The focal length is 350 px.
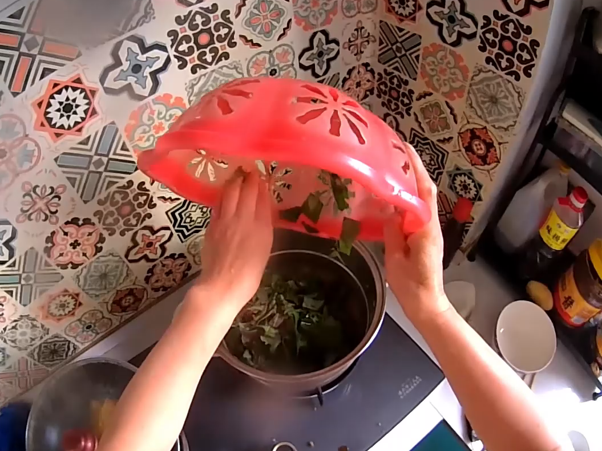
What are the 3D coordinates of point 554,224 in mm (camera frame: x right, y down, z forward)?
(483, -12, 537)

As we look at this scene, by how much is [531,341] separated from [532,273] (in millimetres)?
166

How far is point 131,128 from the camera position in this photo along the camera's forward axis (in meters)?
0.432

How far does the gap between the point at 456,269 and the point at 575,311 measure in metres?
0.298

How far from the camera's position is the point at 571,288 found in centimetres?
55.7

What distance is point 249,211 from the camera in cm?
35.7

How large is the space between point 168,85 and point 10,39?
0.228m

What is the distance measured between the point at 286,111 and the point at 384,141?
7.3cm

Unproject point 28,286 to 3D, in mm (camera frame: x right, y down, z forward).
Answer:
(-447, 94, 446)

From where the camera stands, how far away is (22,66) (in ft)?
0.900

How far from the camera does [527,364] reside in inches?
21.10

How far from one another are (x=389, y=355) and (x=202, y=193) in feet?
1.494

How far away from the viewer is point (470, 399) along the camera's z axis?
27.1 cm

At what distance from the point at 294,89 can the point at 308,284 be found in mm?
390

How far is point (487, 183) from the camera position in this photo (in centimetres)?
58.3

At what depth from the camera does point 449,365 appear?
0.286 meters

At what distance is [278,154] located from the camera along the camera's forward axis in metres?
0.200

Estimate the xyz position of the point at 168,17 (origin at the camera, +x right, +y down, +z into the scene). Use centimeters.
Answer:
(-15.7, -26.9, 36.7)
